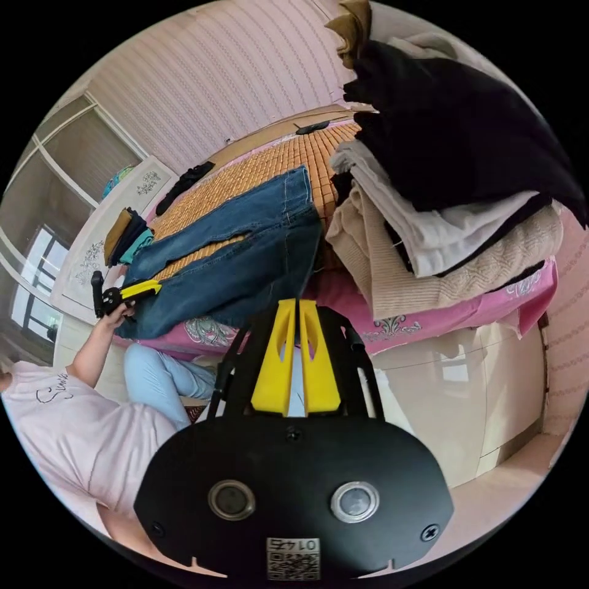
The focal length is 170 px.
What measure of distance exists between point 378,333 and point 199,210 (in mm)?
825

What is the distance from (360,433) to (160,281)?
66.5cm

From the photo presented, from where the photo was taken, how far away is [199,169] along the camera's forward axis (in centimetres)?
98.4

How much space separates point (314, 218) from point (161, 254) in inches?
27.03

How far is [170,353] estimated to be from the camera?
61.4 centimetres

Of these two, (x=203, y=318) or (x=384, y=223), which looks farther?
(x=203, y=318)

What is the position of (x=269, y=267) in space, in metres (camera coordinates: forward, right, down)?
(0.304, -0.050, -0.060)

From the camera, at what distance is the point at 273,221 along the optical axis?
35.6 cm

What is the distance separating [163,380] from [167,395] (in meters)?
0.069

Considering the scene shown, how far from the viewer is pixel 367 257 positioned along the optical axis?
0.193 metres

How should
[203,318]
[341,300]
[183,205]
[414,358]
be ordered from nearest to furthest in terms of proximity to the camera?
[341,300] < [203,318] < [414,358] < [183,205]

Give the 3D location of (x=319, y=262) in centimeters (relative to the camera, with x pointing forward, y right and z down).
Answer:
(29.1, 3.9, -6.7)

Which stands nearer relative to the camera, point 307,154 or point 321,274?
point 321,274

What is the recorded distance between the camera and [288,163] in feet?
1.681

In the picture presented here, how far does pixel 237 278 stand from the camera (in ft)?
1.063

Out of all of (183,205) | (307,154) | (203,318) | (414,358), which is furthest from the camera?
(183,205)

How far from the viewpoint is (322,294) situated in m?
0.274

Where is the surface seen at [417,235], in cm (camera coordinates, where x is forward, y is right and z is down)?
(10.2, 8.8, -4.8)

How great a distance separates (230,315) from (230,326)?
24mm

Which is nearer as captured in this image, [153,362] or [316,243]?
[316,243]

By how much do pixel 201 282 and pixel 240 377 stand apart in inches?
14.85

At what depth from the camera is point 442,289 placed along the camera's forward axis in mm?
130

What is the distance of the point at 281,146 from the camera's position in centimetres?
64.4
